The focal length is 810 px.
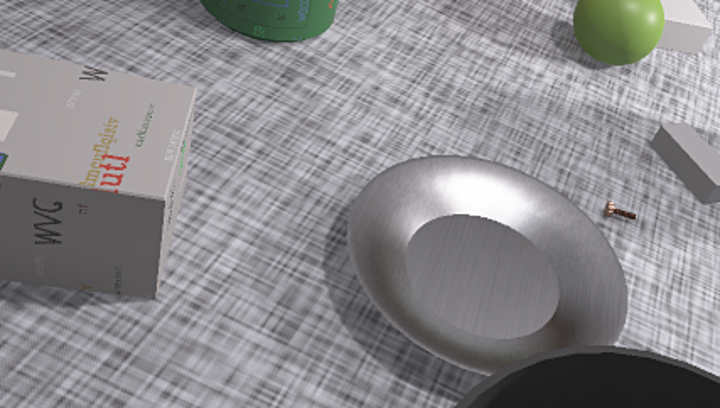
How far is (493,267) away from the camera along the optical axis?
1.371ft

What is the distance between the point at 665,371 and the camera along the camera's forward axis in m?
0.276

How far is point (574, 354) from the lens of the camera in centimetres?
26.7

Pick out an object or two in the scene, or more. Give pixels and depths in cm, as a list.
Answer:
- block [695,162]: 50.7 cm
- plate [484,262]: 41.9 cm

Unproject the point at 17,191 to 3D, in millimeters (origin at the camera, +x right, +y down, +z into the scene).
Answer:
(-125, -5, 322)

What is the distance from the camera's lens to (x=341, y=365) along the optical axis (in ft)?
1.184

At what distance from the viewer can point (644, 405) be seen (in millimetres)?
289

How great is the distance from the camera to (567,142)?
0.521 metres

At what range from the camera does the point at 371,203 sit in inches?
16.32

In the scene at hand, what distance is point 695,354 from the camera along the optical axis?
0.409 m

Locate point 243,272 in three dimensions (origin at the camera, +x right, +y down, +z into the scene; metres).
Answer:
(-0.053, 0.031, 0.387)
